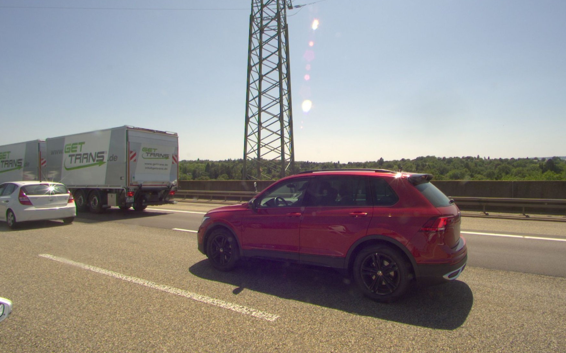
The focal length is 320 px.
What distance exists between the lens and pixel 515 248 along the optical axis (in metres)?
6.93

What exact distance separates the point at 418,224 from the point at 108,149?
13.9 metres

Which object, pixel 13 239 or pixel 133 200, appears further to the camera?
pixel 133 200

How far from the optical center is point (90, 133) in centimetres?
1477

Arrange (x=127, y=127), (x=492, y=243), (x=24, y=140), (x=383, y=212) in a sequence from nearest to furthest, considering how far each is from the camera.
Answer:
(x=383, y=212) < (x=492, y=243) < (x=127, y=127) < (x=24, y=140)

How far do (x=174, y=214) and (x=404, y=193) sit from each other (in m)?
12.0

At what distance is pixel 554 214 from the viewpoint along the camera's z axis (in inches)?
474

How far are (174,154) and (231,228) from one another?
1094cm

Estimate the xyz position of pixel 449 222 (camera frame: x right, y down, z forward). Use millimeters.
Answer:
(2002, 536, 3737)

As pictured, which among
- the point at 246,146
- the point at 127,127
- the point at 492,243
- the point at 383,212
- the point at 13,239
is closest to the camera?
the point at 383,212

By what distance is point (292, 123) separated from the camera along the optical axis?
52.2m

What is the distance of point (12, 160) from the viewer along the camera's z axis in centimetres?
1972

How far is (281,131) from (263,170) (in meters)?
9.42

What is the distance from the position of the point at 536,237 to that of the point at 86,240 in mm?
11702

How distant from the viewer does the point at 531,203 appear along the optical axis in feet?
38.7

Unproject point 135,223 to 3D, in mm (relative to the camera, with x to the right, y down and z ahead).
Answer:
(-5116, 1579, 11162)

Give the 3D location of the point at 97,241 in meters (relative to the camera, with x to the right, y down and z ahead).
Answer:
(-4.63, 1.56, 8.03)

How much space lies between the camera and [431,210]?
3689mm

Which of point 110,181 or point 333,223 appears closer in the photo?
point 333,223

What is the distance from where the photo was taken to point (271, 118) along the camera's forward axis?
5299cm

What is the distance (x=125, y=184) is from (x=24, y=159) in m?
10.3

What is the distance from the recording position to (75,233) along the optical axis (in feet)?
30.1

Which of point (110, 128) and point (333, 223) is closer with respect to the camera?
point (333, 223)
